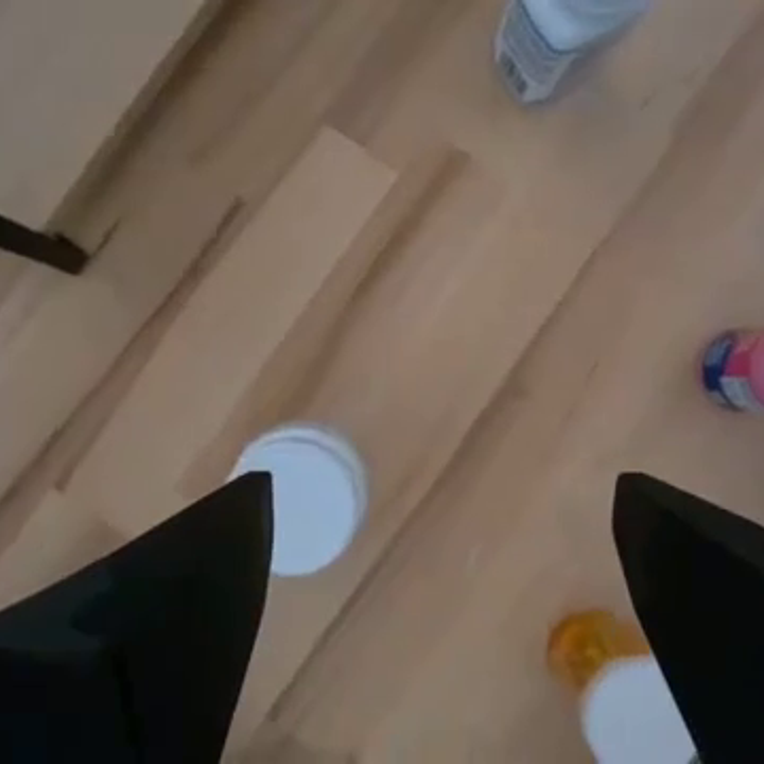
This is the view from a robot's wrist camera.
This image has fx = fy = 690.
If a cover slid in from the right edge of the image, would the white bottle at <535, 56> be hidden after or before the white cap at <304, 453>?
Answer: before
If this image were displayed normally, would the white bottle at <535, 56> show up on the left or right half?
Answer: right
